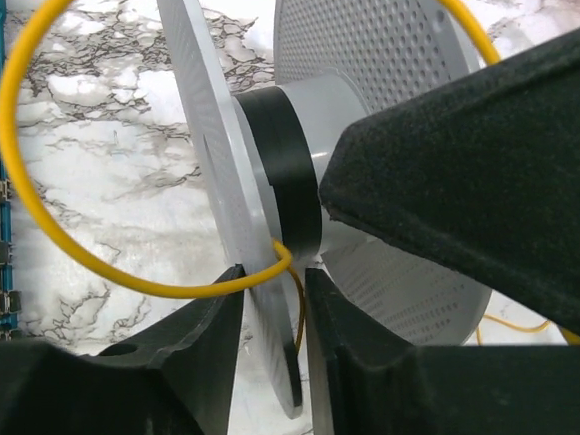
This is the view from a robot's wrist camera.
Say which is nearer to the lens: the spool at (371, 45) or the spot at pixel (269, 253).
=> The spot at pixel (269, 253), I think.
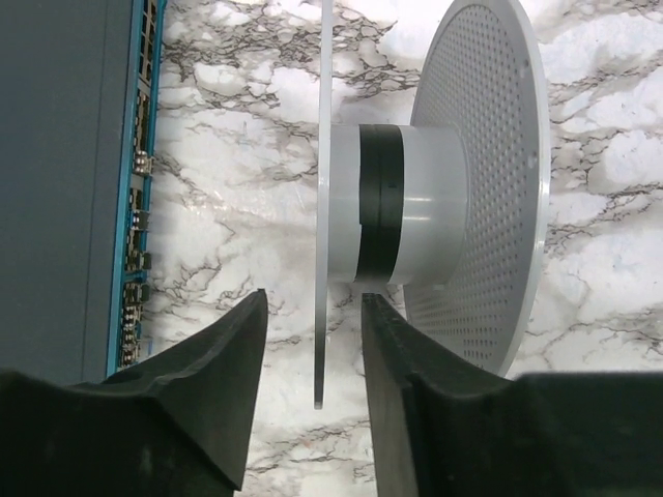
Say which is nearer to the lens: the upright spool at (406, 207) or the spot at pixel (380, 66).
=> The upright spool at (406, 207), I think.
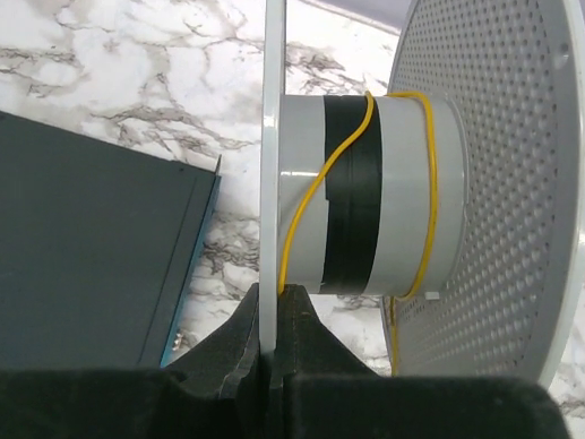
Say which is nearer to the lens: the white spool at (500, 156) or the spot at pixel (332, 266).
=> The white spool at (500, 156), I think.
